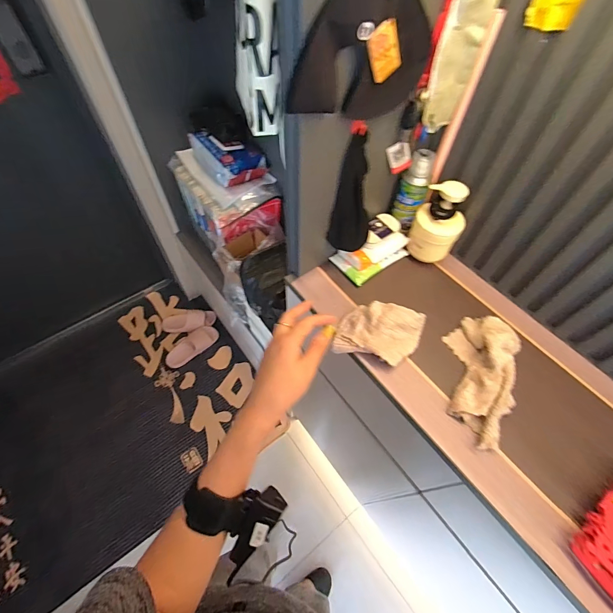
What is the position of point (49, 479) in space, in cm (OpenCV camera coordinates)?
(-100.5, 67.6, 129.7)

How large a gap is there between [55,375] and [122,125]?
1105 mm

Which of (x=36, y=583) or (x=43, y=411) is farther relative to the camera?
(x=43, y=411)

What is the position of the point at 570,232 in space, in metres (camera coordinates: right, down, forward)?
(0.360, -0.100, 0.451)

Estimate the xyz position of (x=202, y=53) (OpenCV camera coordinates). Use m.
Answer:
(-0.291, -0.706, 0.926)

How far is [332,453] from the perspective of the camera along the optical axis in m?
1.08

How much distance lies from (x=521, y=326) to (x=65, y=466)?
1.65 meters

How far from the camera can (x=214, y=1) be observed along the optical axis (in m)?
0.84

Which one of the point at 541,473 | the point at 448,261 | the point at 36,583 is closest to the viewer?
the point at 541,473

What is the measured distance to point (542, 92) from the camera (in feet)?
1.29

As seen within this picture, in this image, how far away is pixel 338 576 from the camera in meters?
1.08

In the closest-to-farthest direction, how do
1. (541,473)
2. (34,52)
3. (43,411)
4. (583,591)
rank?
(583,591), (541,473), (34,52), (43,411)

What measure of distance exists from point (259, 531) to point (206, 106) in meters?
1.10

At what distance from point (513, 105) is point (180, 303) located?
65.61 inches

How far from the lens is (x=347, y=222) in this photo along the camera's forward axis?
519 millimetres

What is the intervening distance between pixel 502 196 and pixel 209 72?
0.89 m

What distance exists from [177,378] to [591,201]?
1.49 meters

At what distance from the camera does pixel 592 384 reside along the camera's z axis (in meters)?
0.49

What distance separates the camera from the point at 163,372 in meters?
1.49

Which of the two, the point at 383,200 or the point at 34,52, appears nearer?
the point at 383,200

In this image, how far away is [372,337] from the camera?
0.50m

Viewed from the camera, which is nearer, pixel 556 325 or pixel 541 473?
pixel 541 473

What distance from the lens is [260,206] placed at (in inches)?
39.26
